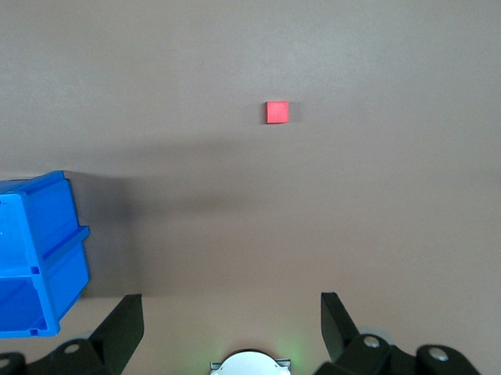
**Question:** In the image, is the red cube near (x=277, y=109) up or down from the blue bin near (x=44, y=273)?
**Answer:** up

**Question:** From the viewpoint of the camera, is the red cube near (x=277, y=109) to the right or left of the blue bin near (x=44, y=273)?
**Answer:** right

**Question:** Would the gripper's fingertips pass the blue bin near (x=44, y=273) on a forward move of 69 cm?
**Answer:** yep

